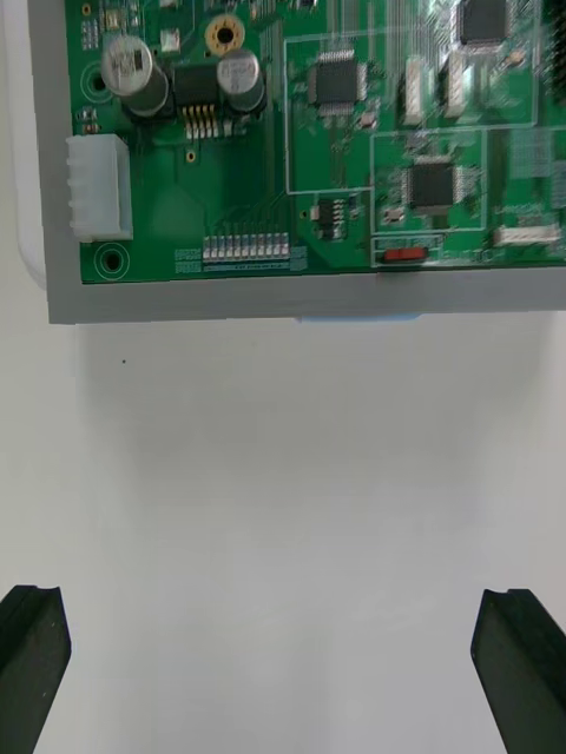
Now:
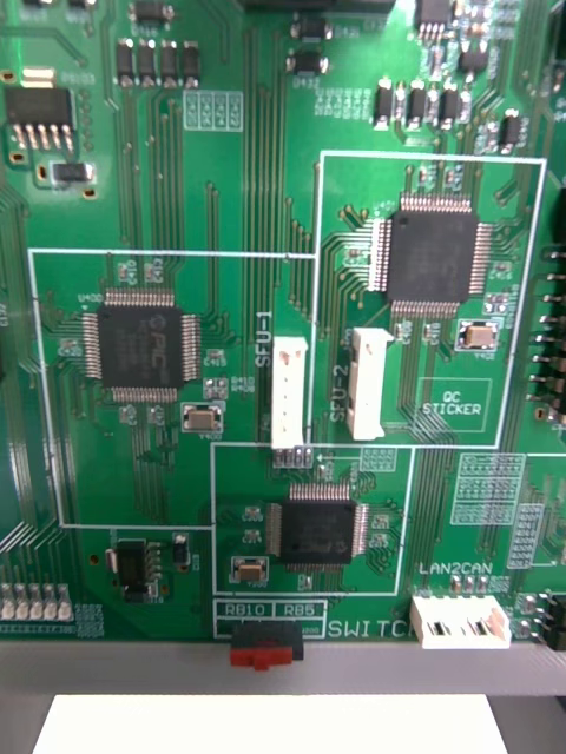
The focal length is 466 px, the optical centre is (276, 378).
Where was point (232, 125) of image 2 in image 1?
out of view
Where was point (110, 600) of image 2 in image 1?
[311, 242]
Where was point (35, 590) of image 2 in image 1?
[269, 237]
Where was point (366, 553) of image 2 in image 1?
[462, 200]
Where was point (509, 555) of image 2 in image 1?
[551, 198]
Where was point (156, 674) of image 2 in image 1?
[335, 299]
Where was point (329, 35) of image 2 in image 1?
out of view
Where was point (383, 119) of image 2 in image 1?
out of view
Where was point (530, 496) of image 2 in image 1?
[558, 155]
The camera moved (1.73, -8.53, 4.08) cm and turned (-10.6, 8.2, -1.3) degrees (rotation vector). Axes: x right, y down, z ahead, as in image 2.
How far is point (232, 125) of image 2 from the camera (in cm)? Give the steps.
In image 1: out of view, so can't triangulate
Depth ≈ 4.8 cm
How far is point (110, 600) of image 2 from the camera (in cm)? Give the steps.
In image 1: (311, 242)
Lens distortion: small
Corrected for the turn = (311, 242) rotated by (10.6, -8.2, 1.3) degrees = (248, 142)
Parallax in y = 142 - 600 = -458 px
Pixels from centre = 142 - 378 = -236 px
Depth = (focal length · move down - pixels from centre · move ahead) / parallax = (466 · (-8.53) - (-236) · 4.08) / (-458) = (-3974.98 - (-962.88)) / (-458) = -3012.1 / (-458) = 6.6 cm
